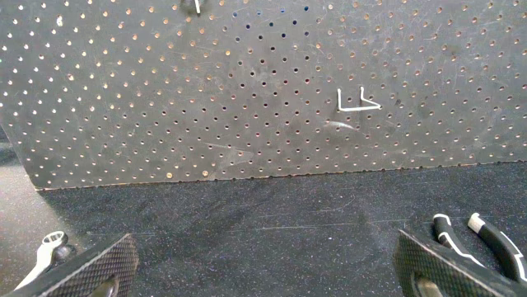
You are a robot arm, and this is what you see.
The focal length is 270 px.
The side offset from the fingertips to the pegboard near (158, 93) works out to 5.5 in left.
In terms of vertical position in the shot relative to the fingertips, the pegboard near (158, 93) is further up.
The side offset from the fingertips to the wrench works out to 9.7 in left.
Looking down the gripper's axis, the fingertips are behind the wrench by 5.6 in.
